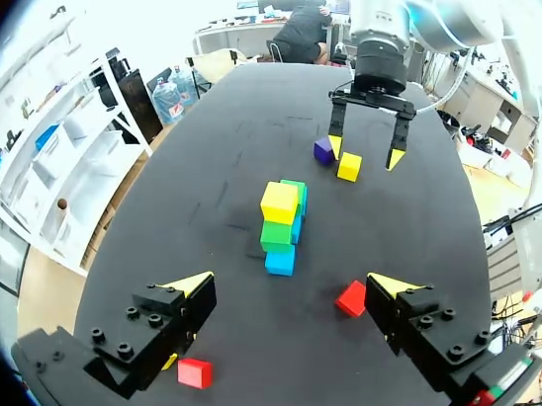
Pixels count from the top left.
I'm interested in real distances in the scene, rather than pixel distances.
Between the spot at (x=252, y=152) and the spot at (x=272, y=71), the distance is 41cm.
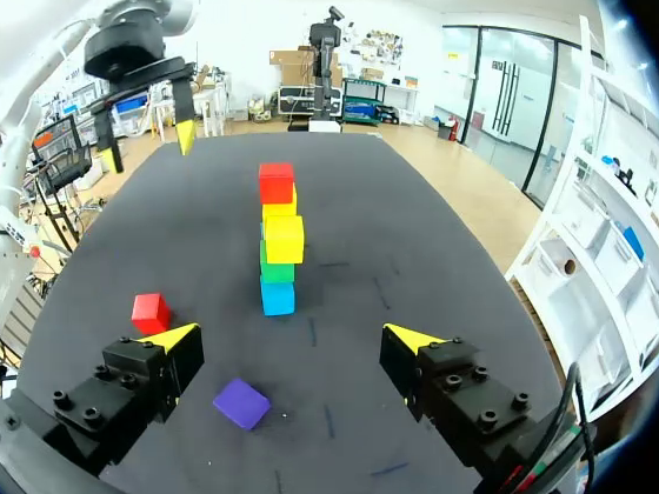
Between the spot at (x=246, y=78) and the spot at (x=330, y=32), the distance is 210cm.
